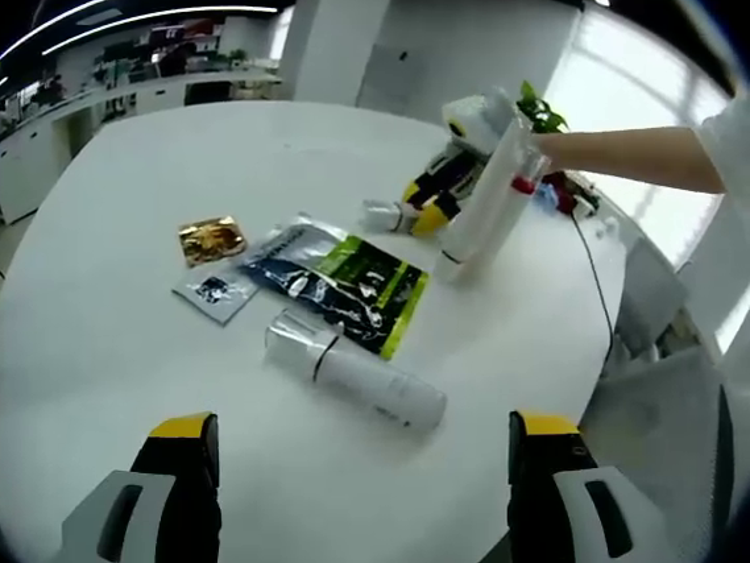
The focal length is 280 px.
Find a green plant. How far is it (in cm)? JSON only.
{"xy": [531, 104], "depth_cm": 67.9}
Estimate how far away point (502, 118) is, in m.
0.21
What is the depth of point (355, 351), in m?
0.17
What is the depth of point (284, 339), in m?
0.17
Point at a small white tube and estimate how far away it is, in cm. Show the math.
Position in the image: (303, 344)
Edges: (343, 393), (365, 352)
Span in pixels = √((365 - 343)² + (393 - 352)²) = 47 px
Physical span ≈ 2.9 cm
Depth = focal length · physical span / span in pixels = 280 · 2.9 / 47 = 17.3 cm
